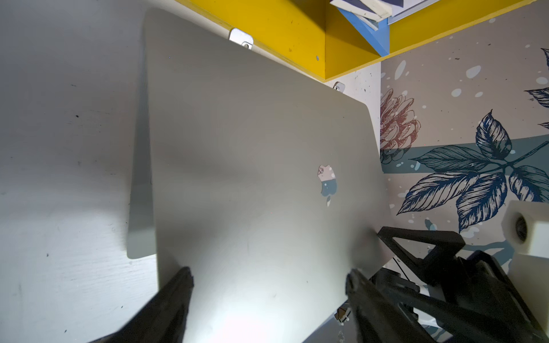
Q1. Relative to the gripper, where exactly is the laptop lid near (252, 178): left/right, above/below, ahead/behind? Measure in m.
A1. 0.013 m to the left, 0.020 m up, 0.056 m forward

